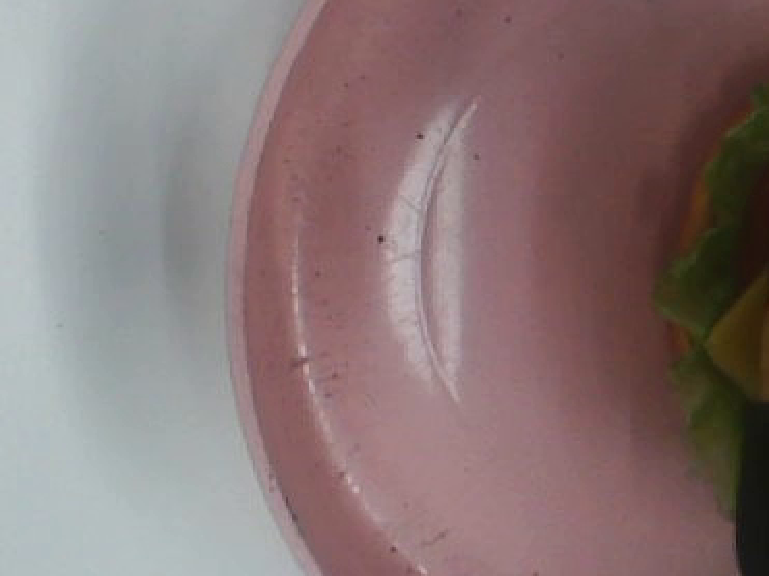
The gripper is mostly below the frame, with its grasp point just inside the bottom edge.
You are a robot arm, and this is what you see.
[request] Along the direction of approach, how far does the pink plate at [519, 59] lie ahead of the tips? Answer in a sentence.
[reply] In the gripper's forward direction, the gap from the tips to the pink plate at [519, 59] measures 117 mm.
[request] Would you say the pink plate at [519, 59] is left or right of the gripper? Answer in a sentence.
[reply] Aligning the TCP with the pink plate at [519, 59] requires a shift to the right.
